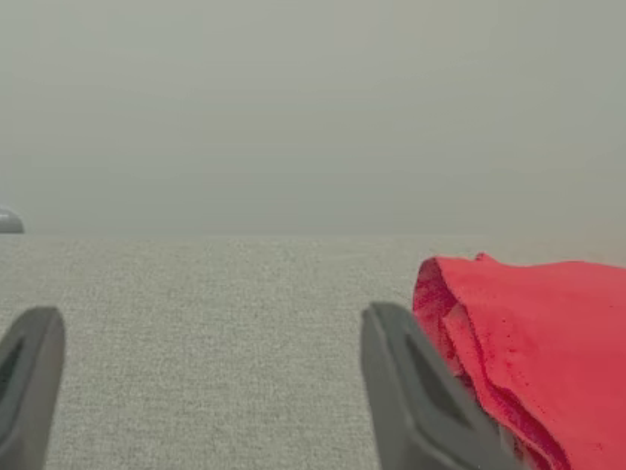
3D dist the point at (595,308) to the point at (166,30) ... 48cm
distance from camera to the point at (355,155) ... 72cm
depth at the point at (190,67) ... 67cm
the point at (595,308) depth ... 31cm
the point at (355,155) distance from the point at (331,249) ... 31cm
